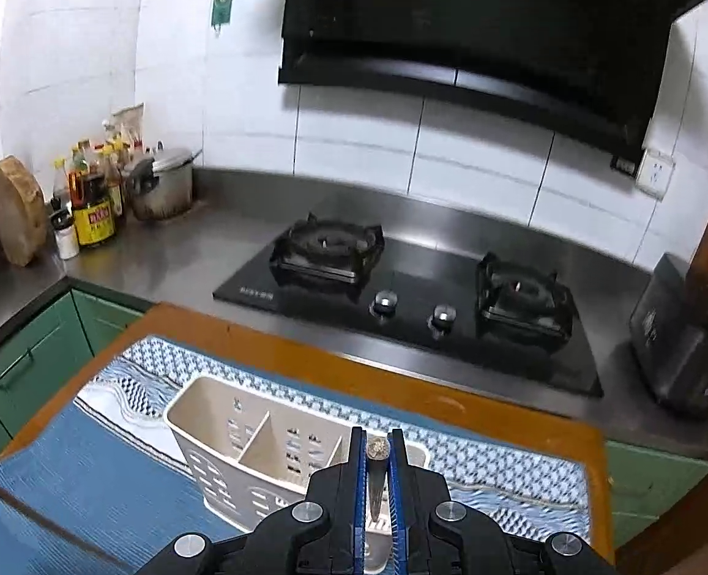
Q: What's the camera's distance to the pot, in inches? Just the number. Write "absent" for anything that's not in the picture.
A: 37.7
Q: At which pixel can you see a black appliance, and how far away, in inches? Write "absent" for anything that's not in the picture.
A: (x=691, y=351), 18.1 inches
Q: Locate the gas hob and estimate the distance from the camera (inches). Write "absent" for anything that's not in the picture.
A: (x=416, y=302), 28.8 inches
